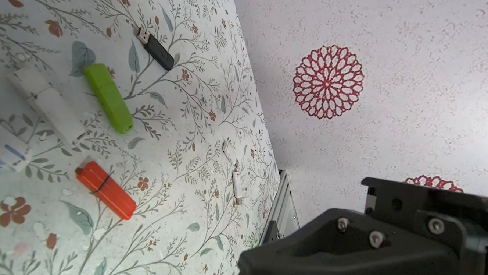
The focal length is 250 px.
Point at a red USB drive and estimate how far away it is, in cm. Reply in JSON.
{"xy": [92, 176], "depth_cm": 18.8}
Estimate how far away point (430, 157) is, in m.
0.656
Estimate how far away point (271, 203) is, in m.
0.570
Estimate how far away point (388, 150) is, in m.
0.678
